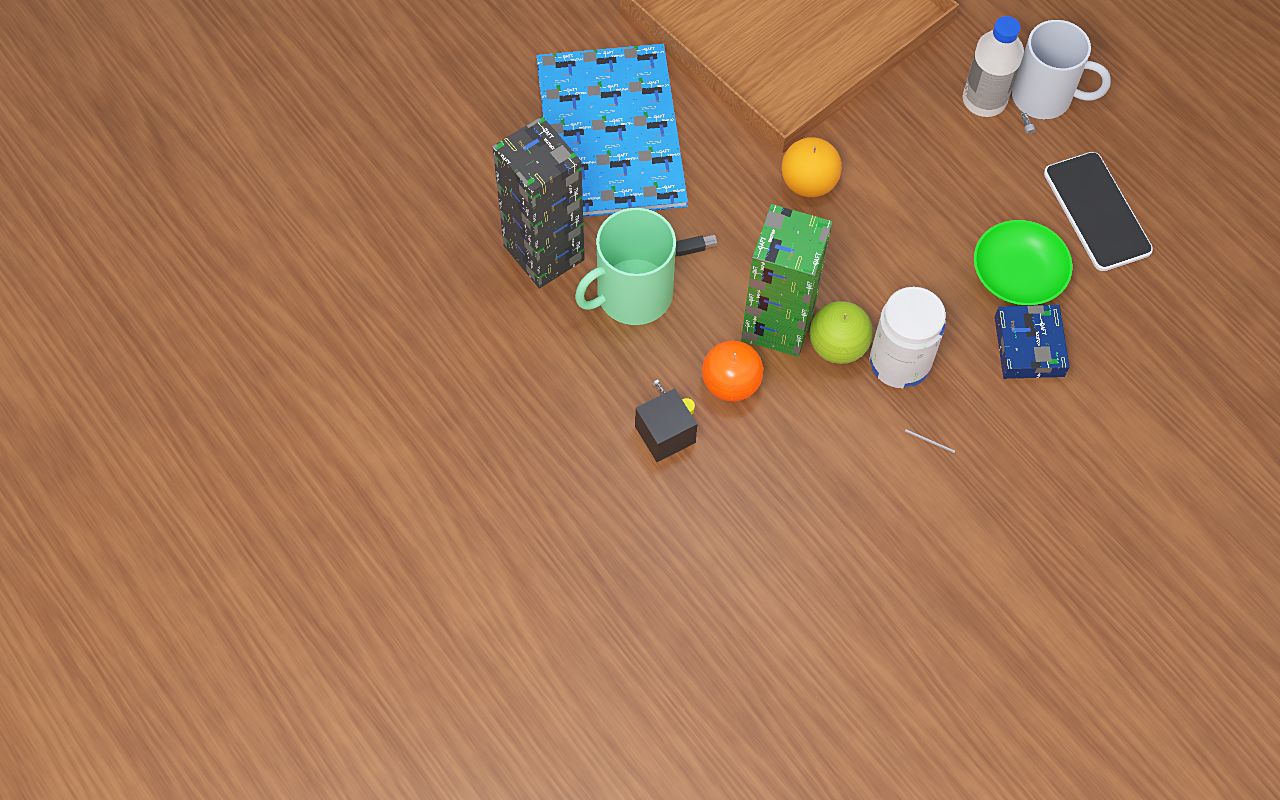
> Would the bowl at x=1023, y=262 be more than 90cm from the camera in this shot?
Yes
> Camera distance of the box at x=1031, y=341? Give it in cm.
Maybe 206cm.
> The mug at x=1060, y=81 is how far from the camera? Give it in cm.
Close to 216cm.
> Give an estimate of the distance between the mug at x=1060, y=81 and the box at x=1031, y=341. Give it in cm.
It comes to 34cm.
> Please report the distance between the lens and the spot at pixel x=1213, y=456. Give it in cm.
The spot at pixel x=1213, y=456 sits about 203cm away.
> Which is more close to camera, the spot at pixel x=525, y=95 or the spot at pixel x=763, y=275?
The spot at pixel x=763, y=275, I think.
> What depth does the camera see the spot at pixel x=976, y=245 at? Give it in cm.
I'd estimate 212cm.
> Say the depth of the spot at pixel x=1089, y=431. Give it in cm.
Somewhere near 204cm.
